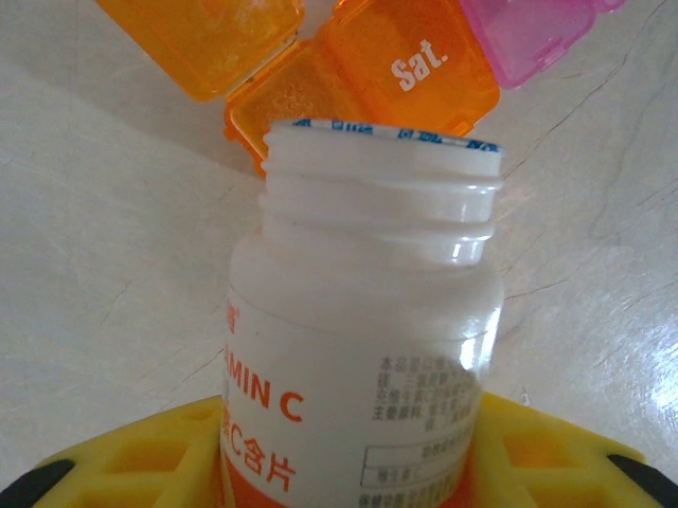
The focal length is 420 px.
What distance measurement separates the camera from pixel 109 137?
10.4 cm

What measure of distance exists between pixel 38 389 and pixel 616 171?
0.651ft

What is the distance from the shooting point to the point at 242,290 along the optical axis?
0.064 m

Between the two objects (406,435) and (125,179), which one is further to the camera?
(125,179)

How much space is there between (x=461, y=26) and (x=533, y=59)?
2.1cm

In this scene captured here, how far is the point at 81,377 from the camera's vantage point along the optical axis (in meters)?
0.125

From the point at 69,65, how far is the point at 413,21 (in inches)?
3.13

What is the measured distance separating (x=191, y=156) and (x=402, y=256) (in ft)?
0.244

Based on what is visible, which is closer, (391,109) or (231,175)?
(391,109)

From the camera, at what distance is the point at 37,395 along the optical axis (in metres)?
0.124

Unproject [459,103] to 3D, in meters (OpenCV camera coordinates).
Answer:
(0.029, -0.035, 0.096)

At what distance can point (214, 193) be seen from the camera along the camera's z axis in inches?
4.50

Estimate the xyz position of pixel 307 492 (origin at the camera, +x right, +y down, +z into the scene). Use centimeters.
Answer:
(-0.4, 3.5, 6.2)

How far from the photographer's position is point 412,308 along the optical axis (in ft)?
0.188

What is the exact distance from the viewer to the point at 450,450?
66 mm

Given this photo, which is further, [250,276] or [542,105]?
[542,105]

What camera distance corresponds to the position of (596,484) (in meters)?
0.061
